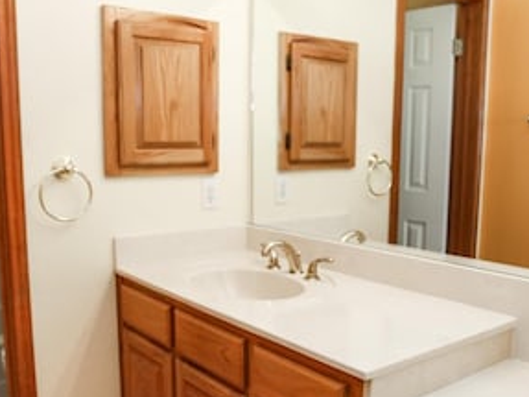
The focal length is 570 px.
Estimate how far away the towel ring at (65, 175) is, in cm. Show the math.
Opposite edges: (85, 172), (43, 214)
Physical size ~ 19.1 cm
Size in pixels = sqrt((85 - 43)**2 + (214 - 172)**2) = 59 px
Distance from the camera = focal length * physical size / size in pixels = 570 * 19.1 / 59 = 184.5 cm
